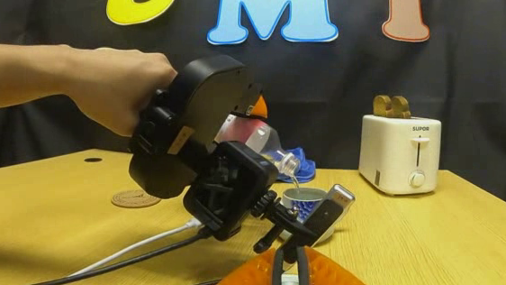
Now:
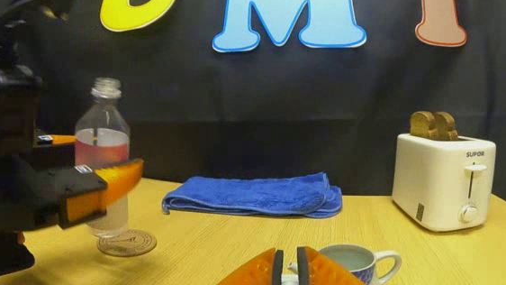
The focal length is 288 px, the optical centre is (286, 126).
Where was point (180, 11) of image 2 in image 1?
[179, 8]
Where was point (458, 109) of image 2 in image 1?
[418, 96]
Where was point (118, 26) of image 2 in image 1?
[123, 20]
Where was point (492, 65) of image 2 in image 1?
[452, 58]
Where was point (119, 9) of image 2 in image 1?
[124, 5]
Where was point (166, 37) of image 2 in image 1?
[166, 31]
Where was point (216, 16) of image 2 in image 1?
[211, 13]
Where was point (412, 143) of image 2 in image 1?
[372, 121]
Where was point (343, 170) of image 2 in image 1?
[317, 146]
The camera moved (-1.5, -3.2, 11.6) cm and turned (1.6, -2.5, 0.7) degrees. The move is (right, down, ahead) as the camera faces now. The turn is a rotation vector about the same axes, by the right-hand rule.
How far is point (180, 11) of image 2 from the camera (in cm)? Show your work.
Match in image 1: (179, 8)
Lens distortion: too large to triangulate
Estimated depth ~ 65.1 cm
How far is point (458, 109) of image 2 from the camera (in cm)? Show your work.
Match in image 1: (418, 96)
Lens distortion: too large to triangulate
Estimated depth ~ 60.2 cm
